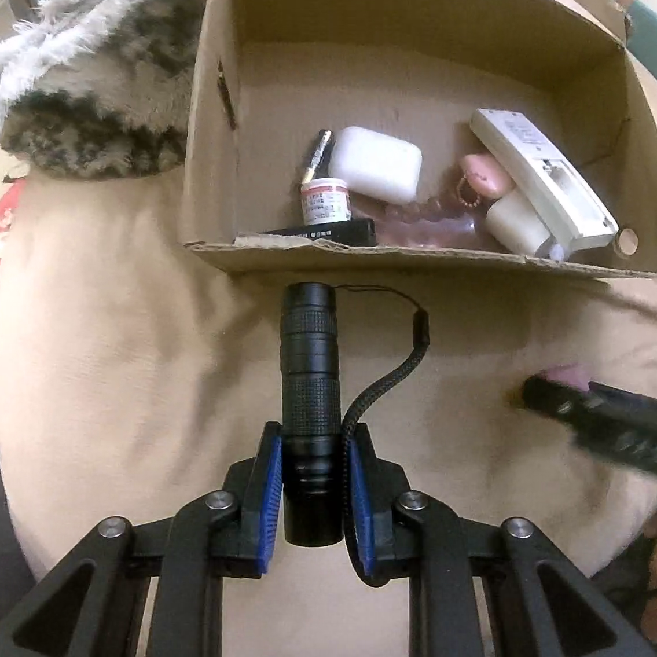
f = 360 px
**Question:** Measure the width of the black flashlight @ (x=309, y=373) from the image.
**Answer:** 1.9 cm.

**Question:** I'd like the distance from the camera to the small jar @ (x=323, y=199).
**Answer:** 17.2 cm.

